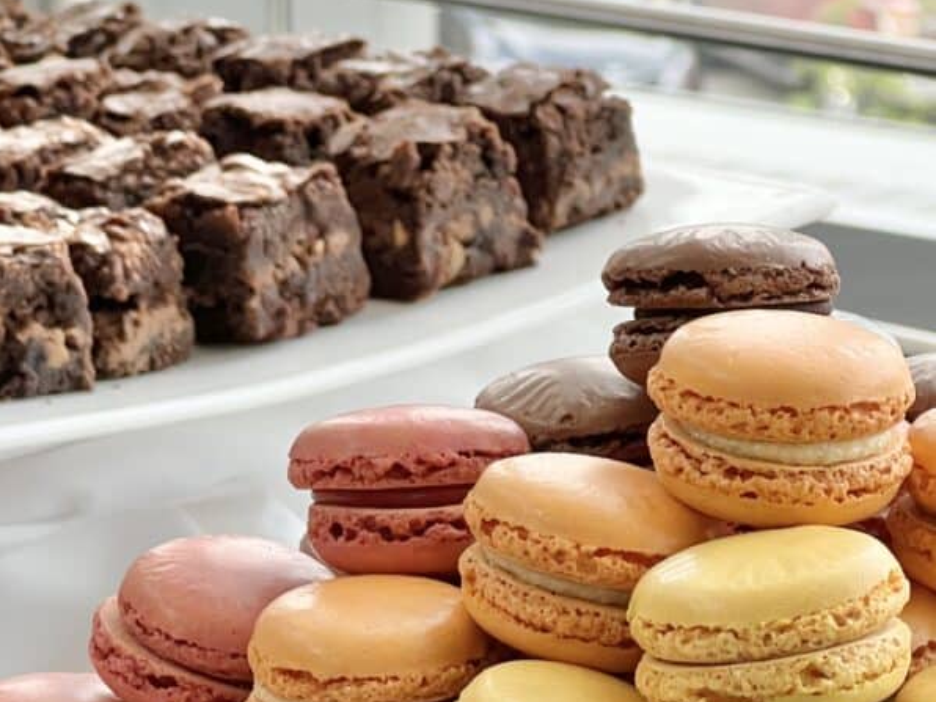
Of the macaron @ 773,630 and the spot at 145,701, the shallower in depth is the macaron @ 773,630.
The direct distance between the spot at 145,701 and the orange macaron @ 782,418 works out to 6 in.
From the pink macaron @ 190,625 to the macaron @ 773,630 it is 5 in.
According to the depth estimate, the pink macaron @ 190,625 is 26 in from the camera.
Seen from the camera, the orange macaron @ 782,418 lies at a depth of 23 in.
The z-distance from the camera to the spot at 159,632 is 26 in.
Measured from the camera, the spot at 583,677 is 24 in away.
